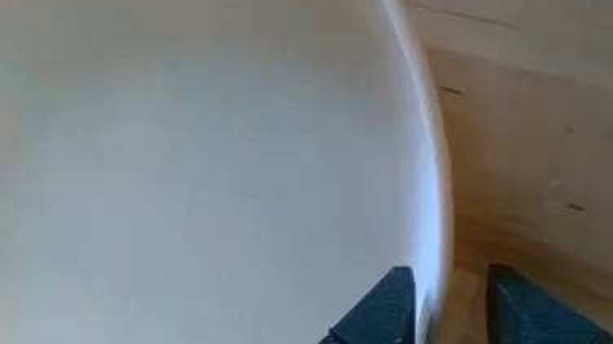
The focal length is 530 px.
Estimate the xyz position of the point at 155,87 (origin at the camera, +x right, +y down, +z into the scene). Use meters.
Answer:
(-0.036, -0.021, 0.140)

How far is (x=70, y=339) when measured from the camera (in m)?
0.163

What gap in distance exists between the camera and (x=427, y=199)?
0.111m

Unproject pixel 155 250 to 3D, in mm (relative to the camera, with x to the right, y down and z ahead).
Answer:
(-39, 21, 147)

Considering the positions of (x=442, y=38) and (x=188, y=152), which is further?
(x=188, y=152)

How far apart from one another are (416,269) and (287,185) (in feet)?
0.118

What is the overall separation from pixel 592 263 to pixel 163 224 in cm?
10.5

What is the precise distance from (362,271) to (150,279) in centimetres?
6.1

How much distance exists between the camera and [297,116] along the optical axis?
0.404 feet

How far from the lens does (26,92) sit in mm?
159

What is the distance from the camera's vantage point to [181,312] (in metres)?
0.146

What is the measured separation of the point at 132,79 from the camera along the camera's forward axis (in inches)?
5.61

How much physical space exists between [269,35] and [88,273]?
0.086 m

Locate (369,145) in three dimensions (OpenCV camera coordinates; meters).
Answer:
(0.014, -0.006, 0.116)

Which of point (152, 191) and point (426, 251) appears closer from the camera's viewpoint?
point (426, 251)

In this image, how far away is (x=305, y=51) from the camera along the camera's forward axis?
0.121 meters

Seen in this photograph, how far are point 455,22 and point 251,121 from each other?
52 mm

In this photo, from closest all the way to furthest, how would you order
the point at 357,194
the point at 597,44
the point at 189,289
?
the point at 597,44 < the point at 357,194 < the point at 189,289

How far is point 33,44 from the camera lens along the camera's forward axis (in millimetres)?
156

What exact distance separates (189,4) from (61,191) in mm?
65

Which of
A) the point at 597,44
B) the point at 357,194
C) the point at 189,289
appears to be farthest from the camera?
the point at 189,289

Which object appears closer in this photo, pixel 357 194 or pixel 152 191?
pixel 357 194

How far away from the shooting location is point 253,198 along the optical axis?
13.2 centimetres
